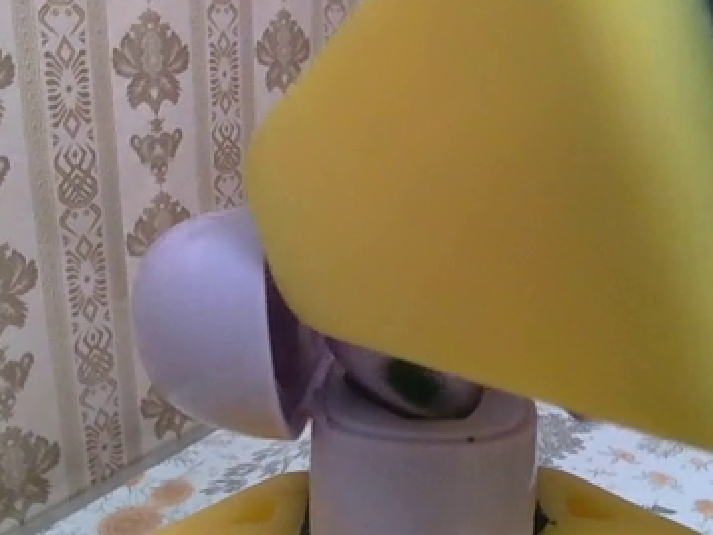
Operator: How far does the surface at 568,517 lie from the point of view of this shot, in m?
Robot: About 0.076 m.
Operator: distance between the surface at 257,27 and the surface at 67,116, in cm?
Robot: About 19.1 cm.
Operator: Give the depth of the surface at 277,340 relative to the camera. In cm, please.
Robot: About 6.5 cm.
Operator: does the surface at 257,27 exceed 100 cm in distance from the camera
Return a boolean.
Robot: False
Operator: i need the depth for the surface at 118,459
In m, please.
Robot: About 0.630 m.
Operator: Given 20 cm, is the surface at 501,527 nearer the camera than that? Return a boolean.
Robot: True
